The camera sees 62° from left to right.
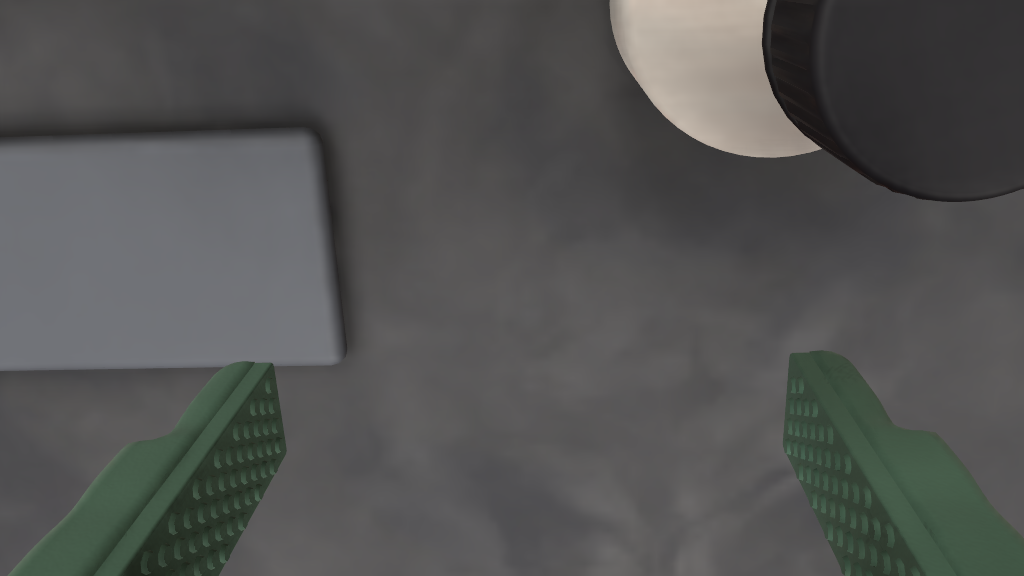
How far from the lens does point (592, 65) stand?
0.19m

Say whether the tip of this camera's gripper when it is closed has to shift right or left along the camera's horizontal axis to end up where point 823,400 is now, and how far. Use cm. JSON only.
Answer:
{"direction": "right", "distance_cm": 4.7}

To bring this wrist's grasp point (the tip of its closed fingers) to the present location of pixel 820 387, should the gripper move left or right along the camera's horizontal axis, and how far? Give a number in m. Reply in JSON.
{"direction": "right", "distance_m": 0.048}

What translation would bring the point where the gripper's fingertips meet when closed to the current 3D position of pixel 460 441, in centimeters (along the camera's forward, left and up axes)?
(6.7, 1.7, -1.9)

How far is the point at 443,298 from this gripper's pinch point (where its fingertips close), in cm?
5.9

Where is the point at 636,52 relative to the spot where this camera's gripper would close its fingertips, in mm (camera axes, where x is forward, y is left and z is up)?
(-18, -18, 61)

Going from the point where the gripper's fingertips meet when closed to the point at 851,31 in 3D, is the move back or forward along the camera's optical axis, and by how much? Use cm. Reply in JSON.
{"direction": "back", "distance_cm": 8.7}

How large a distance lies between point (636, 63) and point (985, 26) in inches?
3.01

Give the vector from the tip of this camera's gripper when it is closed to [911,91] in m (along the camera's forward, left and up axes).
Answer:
(-0.086, -0.032, 0.039)

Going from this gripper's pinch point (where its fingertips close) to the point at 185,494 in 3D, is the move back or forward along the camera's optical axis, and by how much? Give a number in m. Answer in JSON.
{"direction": "back", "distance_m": 0.040}

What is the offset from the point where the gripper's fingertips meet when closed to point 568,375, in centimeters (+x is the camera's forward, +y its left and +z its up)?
(5.8, -1.1, -0.1)

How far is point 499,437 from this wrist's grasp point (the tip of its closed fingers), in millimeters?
68

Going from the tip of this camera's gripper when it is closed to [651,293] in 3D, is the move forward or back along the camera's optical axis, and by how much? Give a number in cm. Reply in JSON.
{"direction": "forward", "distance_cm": 4.9}

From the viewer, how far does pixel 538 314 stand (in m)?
0.21

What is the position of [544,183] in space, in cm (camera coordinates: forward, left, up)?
(20.3, -0.8, 2.5)

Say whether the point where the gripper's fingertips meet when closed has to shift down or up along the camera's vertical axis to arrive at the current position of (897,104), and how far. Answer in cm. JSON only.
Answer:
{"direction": "up", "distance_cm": 3.8}

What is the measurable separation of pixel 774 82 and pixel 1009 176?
26mm

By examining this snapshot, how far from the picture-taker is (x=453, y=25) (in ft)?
0.63

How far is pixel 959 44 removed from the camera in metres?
0.07
